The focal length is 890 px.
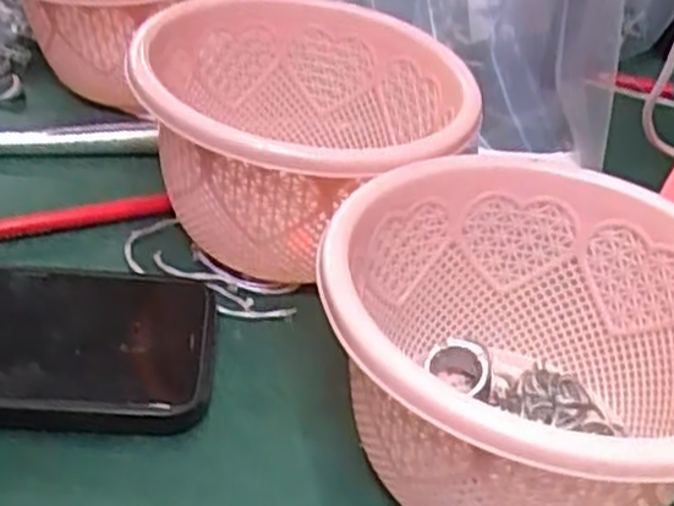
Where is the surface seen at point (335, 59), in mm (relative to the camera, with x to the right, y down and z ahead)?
(-1, -95, 433)

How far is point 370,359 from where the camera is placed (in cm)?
24.7

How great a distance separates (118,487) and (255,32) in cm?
22.0

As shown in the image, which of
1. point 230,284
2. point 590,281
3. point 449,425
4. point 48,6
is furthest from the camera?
point 48,6

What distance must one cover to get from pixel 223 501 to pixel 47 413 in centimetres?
7.1

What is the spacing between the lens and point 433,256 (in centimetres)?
35.3

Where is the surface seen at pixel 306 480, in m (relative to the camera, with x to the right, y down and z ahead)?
(-0.011, 0.084, 0.325)

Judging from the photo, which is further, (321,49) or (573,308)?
(321,49)

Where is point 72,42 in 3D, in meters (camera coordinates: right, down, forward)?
(-0.137, -0.109, 0.457)

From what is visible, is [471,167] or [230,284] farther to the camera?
[230,284]

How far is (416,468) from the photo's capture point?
10.82 inches

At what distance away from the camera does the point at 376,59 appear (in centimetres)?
43.0

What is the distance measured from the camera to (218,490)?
314mm

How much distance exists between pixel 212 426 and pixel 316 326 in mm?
70

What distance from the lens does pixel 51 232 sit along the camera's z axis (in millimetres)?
404

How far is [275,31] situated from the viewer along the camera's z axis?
0.424 m

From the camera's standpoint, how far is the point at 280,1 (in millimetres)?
414

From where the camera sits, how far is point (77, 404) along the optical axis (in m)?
0.317

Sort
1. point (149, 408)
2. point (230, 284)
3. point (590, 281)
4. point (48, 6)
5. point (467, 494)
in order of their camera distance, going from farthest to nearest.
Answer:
point (48, 6) > point (230, 284) > point (590, 281) > point (149, 408) > point (467, 494)

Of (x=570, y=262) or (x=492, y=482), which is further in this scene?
(x=570, y=262)

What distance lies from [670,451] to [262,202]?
179mm

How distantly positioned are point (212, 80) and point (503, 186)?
0.507ft

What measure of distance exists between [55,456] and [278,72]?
0.217 m
